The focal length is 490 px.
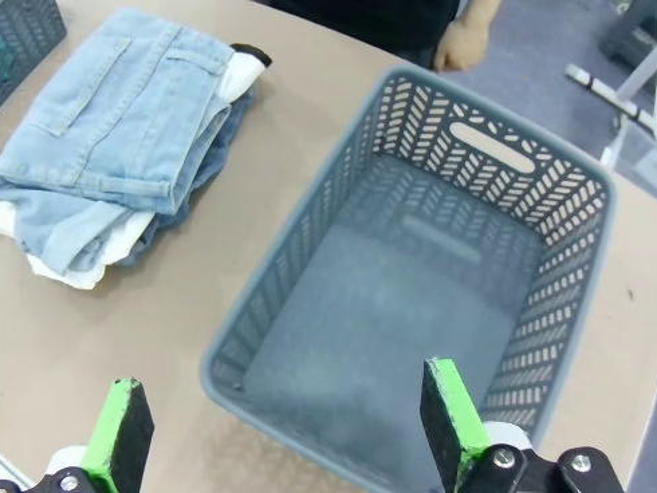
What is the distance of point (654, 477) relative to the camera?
3.978ft

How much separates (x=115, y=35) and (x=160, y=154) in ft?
0.517

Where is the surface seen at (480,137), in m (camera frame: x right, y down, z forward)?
(0.170, -0.122, 0.520)

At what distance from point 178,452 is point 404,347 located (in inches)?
8.65

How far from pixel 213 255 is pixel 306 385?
14.9 cm

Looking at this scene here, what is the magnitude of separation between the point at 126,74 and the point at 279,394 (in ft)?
1.085

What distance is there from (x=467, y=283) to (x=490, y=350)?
67mm

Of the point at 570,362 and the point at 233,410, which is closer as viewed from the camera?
the point at 233,410

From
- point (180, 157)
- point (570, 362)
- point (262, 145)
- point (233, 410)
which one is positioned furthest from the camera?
point (262, 145)

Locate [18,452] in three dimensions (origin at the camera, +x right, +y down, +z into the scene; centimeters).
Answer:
(-29.2, 19.4, 36.6)

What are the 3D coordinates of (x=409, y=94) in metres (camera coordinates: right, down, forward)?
(0.072, -0.133, 0.411)

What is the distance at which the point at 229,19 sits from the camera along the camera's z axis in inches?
22.19

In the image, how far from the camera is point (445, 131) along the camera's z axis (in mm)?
430

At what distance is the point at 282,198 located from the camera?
477mm

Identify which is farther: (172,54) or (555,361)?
(172,54)

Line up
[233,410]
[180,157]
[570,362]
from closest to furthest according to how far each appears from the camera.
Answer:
[233,410] → [570,362] → [180,157]

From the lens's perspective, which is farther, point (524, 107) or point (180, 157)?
point (524, 107)

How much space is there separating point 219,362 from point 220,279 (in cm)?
14.5

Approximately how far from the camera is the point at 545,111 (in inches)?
65.37

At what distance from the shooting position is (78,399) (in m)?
0.392

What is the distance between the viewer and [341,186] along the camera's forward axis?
0.420 meters

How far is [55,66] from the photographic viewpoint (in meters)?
0.526

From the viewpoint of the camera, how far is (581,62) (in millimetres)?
1796
